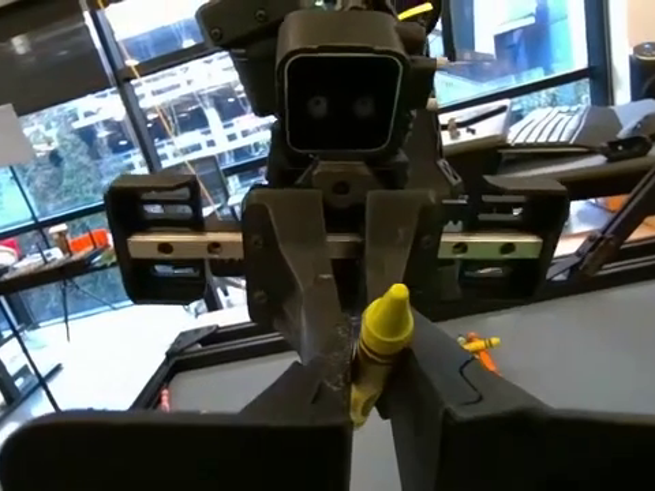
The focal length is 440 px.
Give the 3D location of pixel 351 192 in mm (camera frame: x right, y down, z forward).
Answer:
(10, -21, 182)

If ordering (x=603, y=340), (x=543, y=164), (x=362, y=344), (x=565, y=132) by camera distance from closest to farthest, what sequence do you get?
(x=362, y=344) → (x=603, y=340) → (x=543, y=164) → (x=565, y=132)

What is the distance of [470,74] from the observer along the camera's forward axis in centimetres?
311.8

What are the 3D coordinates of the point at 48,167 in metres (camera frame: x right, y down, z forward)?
(-2.031, -0.571, 3.115)

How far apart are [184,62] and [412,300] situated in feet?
10.676

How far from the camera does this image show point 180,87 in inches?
119.92

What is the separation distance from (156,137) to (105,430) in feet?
11.240

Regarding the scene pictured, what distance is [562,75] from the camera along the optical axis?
301.2 cm

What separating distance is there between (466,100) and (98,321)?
3231 mm

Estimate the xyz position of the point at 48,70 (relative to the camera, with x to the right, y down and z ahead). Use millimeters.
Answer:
(-1855, -1166, 2846)

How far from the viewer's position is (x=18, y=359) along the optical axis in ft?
8.702

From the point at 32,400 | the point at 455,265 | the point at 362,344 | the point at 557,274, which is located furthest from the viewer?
the point at 32,400

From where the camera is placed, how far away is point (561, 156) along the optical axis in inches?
32.14

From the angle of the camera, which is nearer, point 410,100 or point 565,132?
point 410,100

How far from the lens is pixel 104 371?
2.567 m

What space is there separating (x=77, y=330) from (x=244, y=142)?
1.940 metres

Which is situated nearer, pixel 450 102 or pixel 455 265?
pixel 455 265

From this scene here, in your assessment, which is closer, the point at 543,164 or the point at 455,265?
the point at 455,265

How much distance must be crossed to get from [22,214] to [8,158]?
0.629 meters

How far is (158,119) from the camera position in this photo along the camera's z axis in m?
3.100

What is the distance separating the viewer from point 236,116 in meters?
3.151

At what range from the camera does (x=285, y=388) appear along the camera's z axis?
0.212 ft

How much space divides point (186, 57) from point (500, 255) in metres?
3.253
